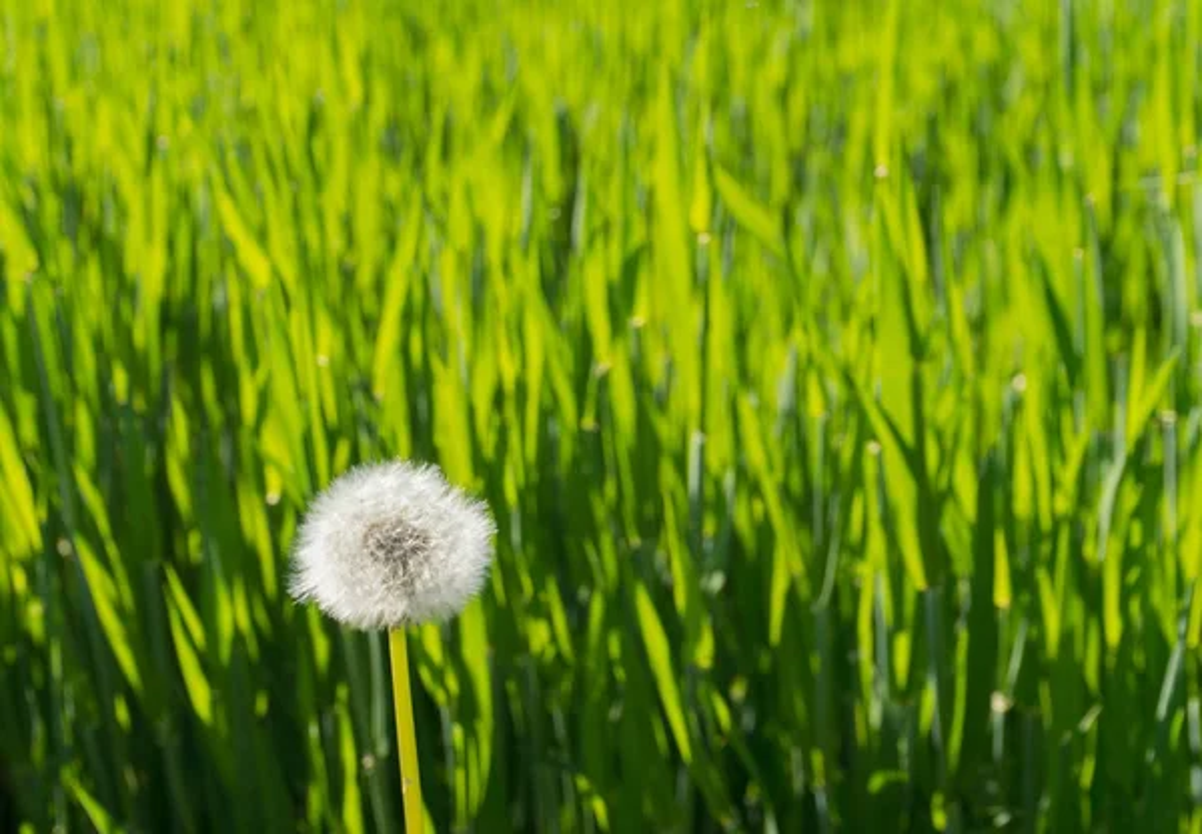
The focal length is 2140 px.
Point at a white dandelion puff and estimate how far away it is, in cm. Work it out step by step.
Position in the image: (391, 548)
Edges: (293, 562), (495, 530)
Size in pixels = sqrt((495 - 293)**2 + (562 - 530)**2) = 205 px
True size ~ 4.5 cm
Distance from the camera = focal length * true size / size in pixels = 2140 * 4.5 / 205 = 47.0 cm
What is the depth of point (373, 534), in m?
0.467
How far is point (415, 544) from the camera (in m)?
0.465
